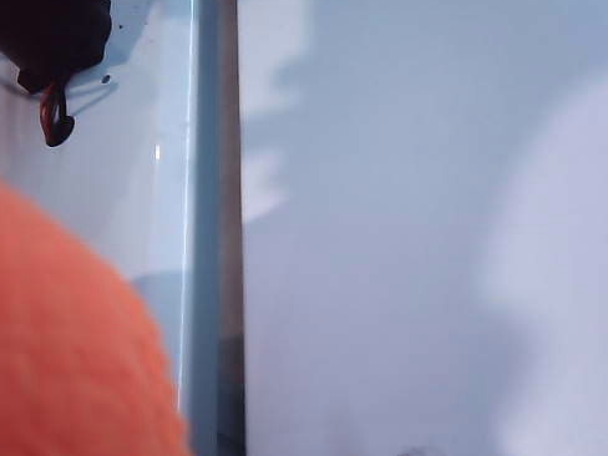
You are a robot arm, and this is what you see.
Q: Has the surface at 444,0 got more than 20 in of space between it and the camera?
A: no
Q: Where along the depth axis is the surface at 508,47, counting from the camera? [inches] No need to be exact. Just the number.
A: 8
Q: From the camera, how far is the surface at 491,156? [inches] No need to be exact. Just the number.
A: 7
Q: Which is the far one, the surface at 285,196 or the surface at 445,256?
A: surface at 285,196
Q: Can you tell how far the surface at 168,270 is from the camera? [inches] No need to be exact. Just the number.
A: 9
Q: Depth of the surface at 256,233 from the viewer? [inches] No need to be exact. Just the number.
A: 8
